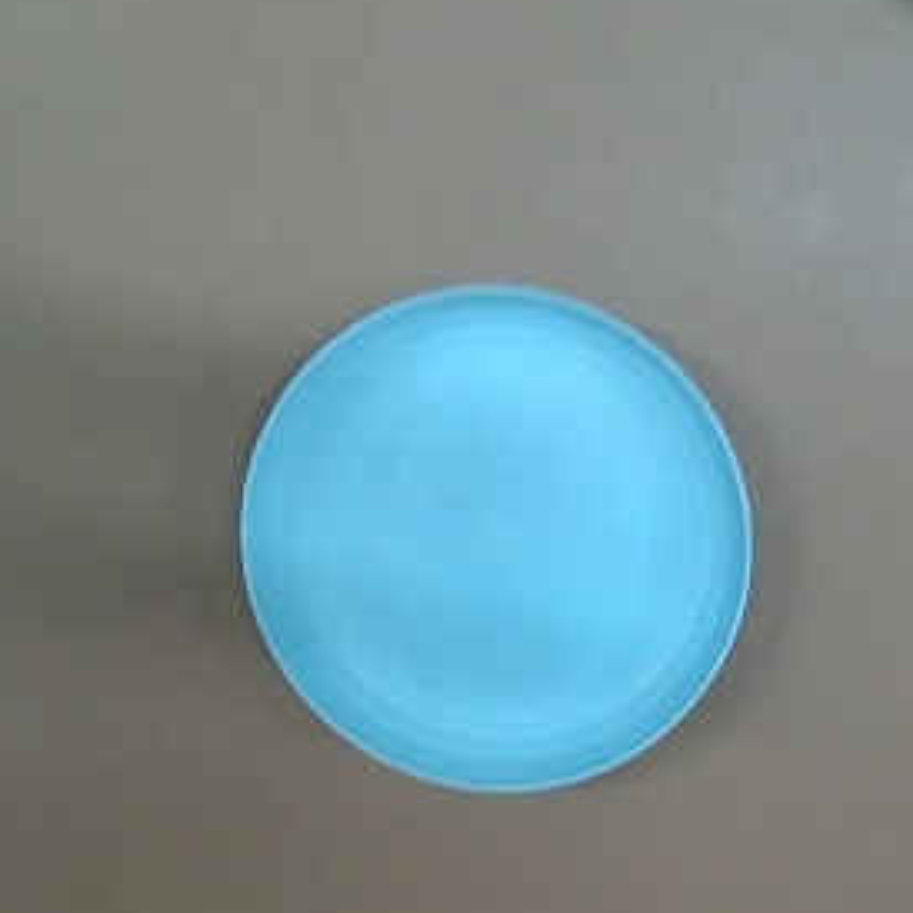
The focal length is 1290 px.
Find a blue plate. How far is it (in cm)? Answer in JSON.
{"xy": [501, 541], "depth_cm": 52.1}
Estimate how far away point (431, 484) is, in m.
0.52
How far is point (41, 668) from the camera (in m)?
0.54
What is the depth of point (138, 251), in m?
0.50
